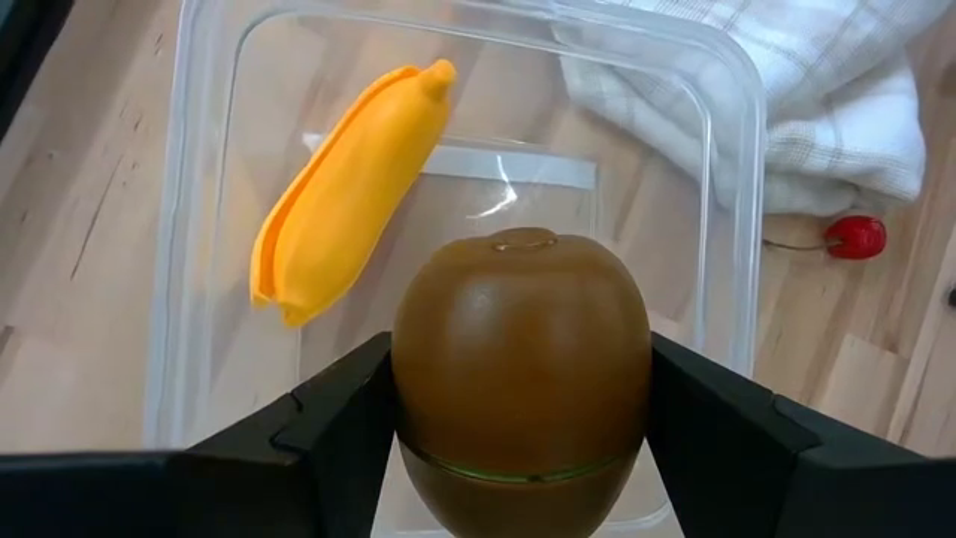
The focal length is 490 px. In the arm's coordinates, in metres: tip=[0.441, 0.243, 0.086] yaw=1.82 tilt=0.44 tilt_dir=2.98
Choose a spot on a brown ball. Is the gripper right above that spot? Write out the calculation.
Brown ball: at (523, 335)
Spot straight below the gripper: (526, 357)
Gap right in the picture: about -0.008 m
Gap up in the picture: about 0.008 m
Picture right, in the arm's axes = (cos(yaw), sin(yaw)) = (cos(1.82), sin(1.82)) = (-0.247, 0.969)
Picture up, in the arm's axes = (-sin(yaw), cos(yaw)) = (-0.969, -0.247)
Move = gap right * picture right + gap up * picture up = -0.008 * (-0.247, 0.969) + 0.008 * (-0.969, -0.247) = (-0.006, -0.010) m
Goal = tip + move = (0.441, 0.243) + (-0.006, -0.010) = (0.435, 0.233) m
Length of the move = sqrt((-0.006)^2 + (-0.010)^2) = 0.012 m
Lined up (within 0.02 m)? 0.012 < 0.02, so yes
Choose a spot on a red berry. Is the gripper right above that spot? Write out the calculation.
Red berry: at (855, 236)
Spot straight below the gripper: (526, 357)
Gap right in the picture: about 0.186 m
Gap up in the picture: about 0.041 m
Picture right, in the arm's axes = (cos(yaw), sin(yaw)) = (cos(1.82), sin(1.82)) = (-0.247, 0.969)
Picture up, in the arm's axes = (-sin(yaw), cos(yaw)) = (-0.969, -0.247)
Move = gap right * picture right + gap up * picture up = 0.186 * (-0.247, 0.969) + 0.041 * (-0.969, -0.247) = (-0.086, 0.170) m
Goal = tip + move = (0.441, 0.243) + (-0.086, 0.170) = (0.355, 0.413) m
Length of the move = sqrt((-0.086)^2 + 0.170^2) = 0.191 m
Lined up (within 0.02 m)? 0.191 >= 0.02, so no
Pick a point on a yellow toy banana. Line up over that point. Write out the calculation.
Yellow toy banana: at (330, 215)
Spot straight below the gripper: (526, 357)
Gap right in the picture: about -0.050 m
Gap up in the picture: about 0.040 m
Picture right, in the arm's axes = (cos(yaw), sin(yaw)) = (cos(1.82), sin(1.82)) = (-0.247, 0.969)
Picture up, in the arm's axes = (-sin(yaw), cos(yaw)) = (-0.969, -0.247)
Move = gap right * picture right + gap up * picture up = -0.050 * (-0.247, 0.969) + 0.040 * (-0.969, -0.247) = (-0.026, -0.058) m
Goal = tip + move = (0.441, 0.243) + (-0.026, -0.058) = (0.415, 0.185) m
Length of the move = sqrt((-0.026)^2 + (-0.058)^2) = 0.064 m
Lined up already (within 0.02 m)? 0.064 >= 0.02, so no
